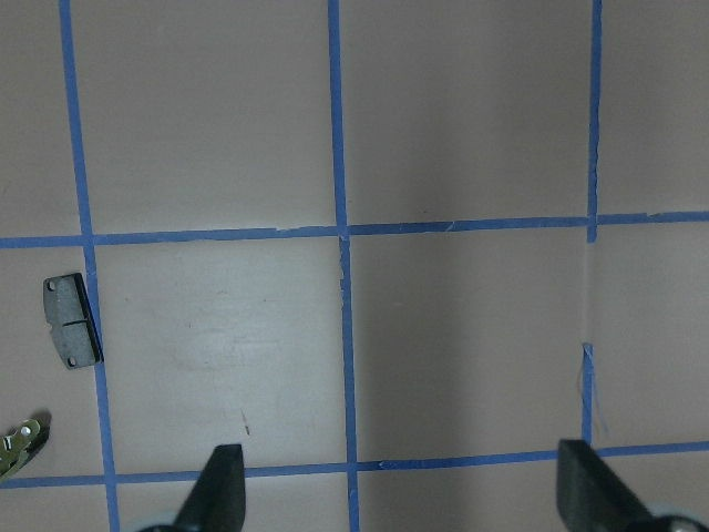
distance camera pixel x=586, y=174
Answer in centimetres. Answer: Estimated at 49.2 centimeters.
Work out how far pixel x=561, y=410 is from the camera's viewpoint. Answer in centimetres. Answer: It's about 52.0 centimeters away.
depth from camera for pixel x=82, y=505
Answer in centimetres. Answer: 51.1 centimeters from the camera.
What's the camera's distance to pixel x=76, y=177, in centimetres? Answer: Depth: 47.2 centimeters.
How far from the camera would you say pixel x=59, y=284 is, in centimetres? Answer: 47.7 centimeters, roughly.
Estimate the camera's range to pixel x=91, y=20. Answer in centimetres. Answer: Pixel x=91, y=20 sits about 45.5 centimeters away.
